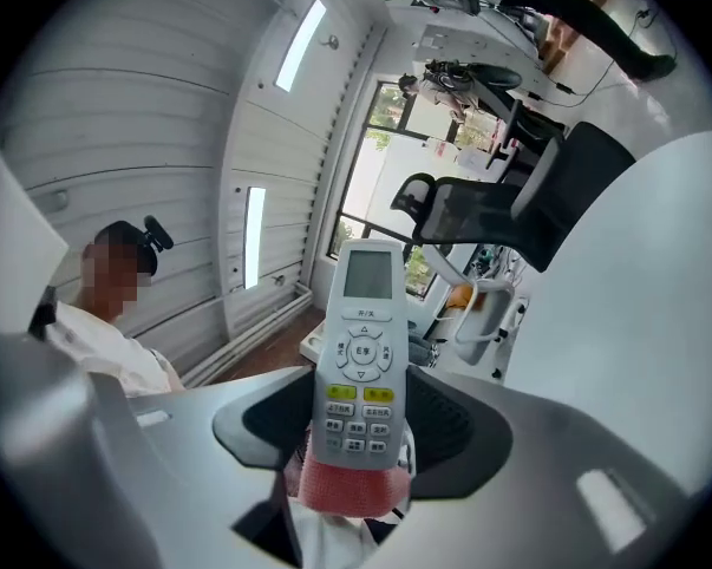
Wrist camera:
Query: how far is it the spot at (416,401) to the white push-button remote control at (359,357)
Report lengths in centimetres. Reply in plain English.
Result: ~3.7 cm
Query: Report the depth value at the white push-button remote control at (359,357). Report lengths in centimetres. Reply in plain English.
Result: Approximately 9.2 cm.
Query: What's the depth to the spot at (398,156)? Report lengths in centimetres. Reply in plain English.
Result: Maybe 260.0 cm.
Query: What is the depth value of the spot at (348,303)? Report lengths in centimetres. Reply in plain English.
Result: Roughly 10.3 cm.
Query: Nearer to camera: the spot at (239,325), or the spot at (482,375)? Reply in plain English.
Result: Looks like the spot at (482,375).
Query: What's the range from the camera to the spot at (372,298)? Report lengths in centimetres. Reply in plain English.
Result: About 10.3 cm from the camera.
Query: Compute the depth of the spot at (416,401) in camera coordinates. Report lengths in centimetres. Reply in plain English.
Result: Around 7.6 cm.
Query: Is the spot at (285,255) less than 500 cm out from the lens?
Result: Yes
